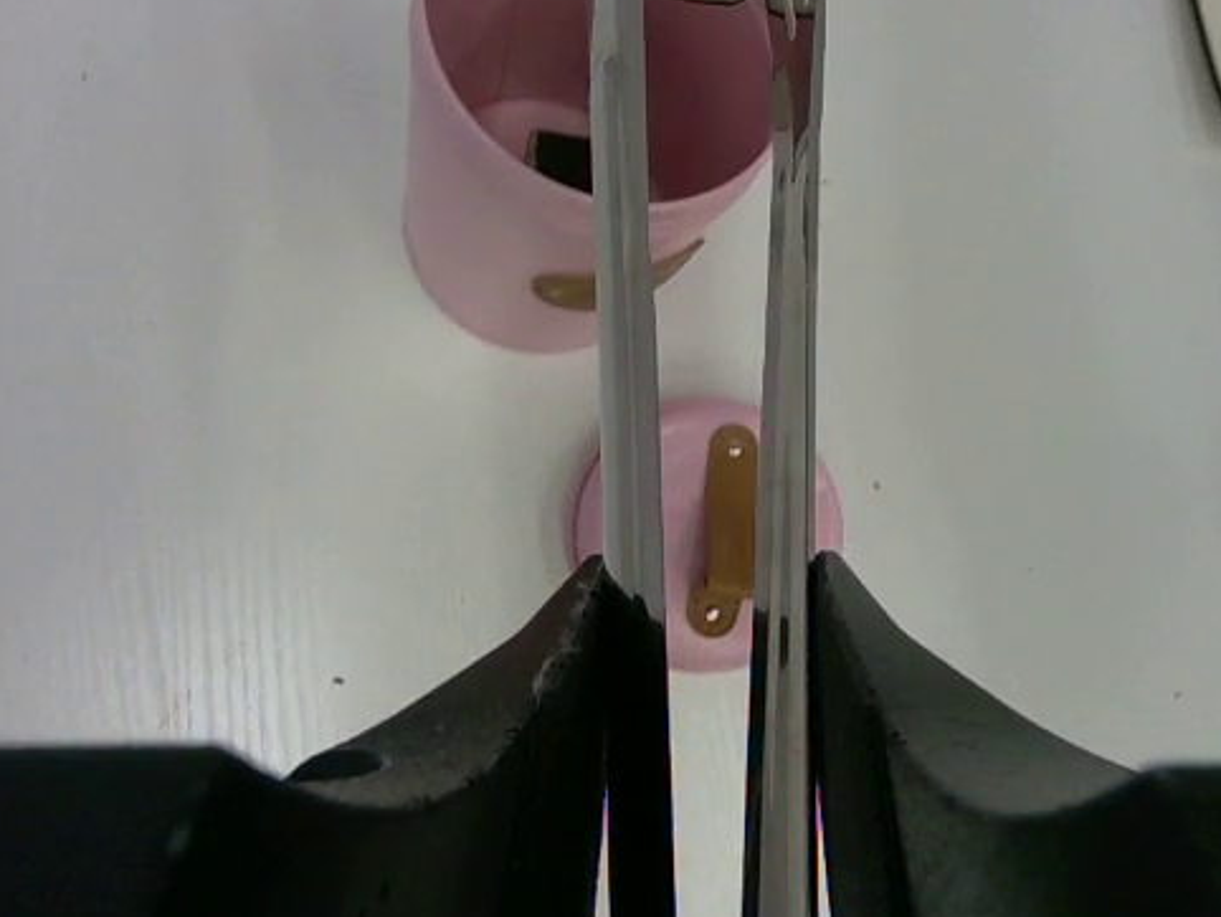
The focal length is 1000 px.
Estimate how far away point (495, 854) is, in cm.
4.5
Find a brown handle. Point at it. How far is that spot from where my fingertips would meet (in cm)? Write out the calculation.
Where the fingertips would meet: pixel (707, 574), depth ≈ 14.9 cm
Brown handle: pixel (723, 586), depth ≈ 36.6 cm
Forward = object depth - fingertip depth = 36.6 - 14.9 = 21.7 cm
Right of the fingertips ≈ 0.3 cm
Down from the fingertips ≈ 3.1 cm
Straight-line distance = √(forward² + right² + down²) = √(21.7² + 0.3² + 3.1²) = 21.9 cm
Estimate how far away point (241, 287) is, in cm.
36.4
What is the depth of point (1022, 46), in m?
0.489
